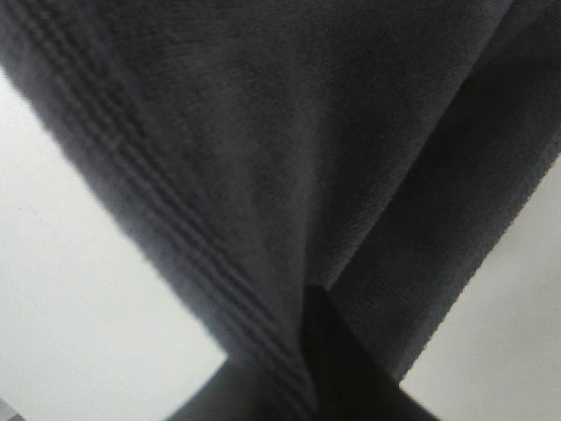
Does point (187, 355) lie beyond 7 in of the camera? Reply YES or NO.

YES

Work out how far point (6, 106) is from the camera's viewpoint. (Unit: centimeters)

21.3 cm, roughly.

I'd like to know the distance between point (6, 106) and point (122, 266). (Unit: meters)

It's about 0.084 m.

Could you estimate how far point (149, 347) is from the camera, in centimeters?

Looks like 26.0 cm.

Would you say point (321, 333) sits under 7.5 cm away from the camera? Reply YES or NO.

NO

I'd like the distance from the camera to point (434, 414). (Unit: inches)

10.8 in, roughly.

